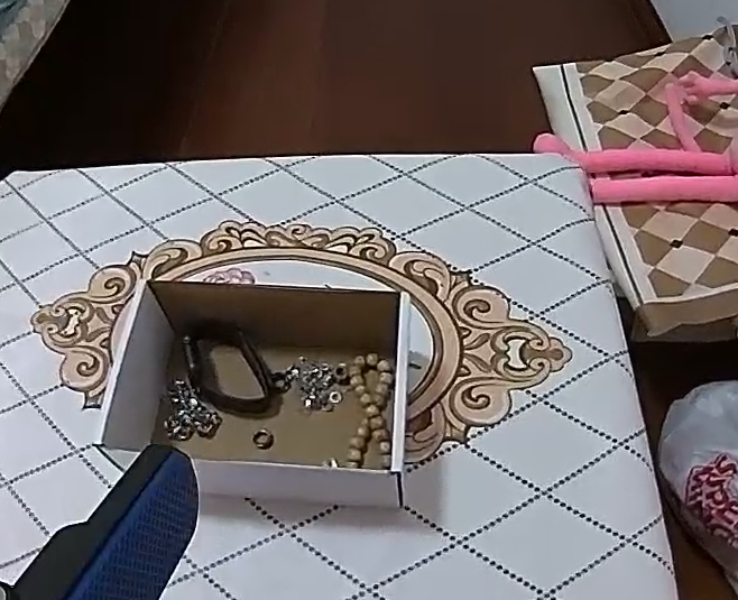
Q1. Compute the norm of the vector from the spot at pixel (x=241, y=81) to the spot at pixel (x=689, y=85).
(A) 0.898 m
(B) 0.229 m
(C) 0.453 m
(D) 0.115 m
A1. A

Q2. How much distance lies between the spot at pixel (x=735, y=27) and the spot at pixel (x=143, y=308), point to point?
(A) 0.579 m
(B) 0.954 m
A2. B

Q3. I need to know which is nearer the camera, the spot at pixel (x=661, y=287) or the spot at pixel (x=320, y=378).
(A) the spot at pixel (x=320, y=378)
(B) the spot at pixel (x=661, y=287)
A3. A

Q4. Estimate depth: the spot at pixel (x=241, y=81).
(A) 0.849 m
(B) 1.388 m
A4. B

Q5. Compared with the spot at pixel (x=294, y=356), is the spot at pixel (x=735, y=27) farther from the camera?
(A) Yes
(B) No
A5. A

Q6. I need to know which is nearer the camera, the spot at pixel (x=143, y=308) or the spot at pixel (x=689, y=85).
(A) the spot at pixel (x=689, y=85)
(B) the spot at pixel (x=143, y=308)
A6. B

